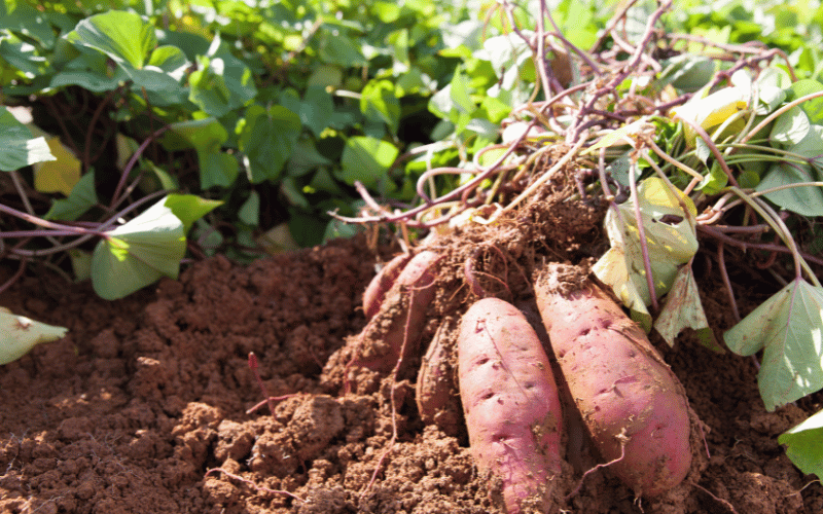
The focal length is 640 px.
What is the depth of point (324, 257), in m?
0.58
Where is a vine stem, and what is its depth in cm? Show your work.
Position in the image: (642, 235)
Edge pixels: (634, 159), (655, 311)
Apparent span = sqrt((655 - 634)**2 + (311 - 159)**2) = 153 px
True span ~ 10.1 cm
Depth = focal length * true span / apparent span = 640 * 10.1 / 153 = 42.2 cm
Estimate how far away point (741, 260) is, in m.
0.48
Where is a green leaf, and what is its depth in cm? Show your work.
Position in the image: (139, 253)
Edge pixels: (95, 288), (179, 220)
Apparent span = sqrt((179 - 95)**2 + (288 - 220)**2) = 108 px
True span ~ 8.9 cm
Depth = focal length * true span / apparent span = 640 * 8.9 / 108 = 52.7 cm
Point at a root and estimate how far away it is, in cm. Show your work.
Position in the image: (392, 401)
Edge pixels: (361, 500), (413, 288)
Apparent span = sqrt((413 - 361)**2 + (500 - 288)**2) = 218 px
True span ~ 15.9 cm
Depth = focal length * true span / apparent span = 640 * 15.9 / 218 = 46.7 cm
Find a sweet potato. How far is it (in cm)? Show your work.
Position in the image: (616, 381)
Edge pixels: (550, 264), (674, 484)
Apparent span = sqrt((674 - 550)**2 + (484 - 264)**2) = 253 px
True span ~ 15.8 cm
Depth = focal length * true span / apparent span = 640 * 15.8 / 253 = 40.0 cm
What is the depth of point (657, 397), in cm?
39.2
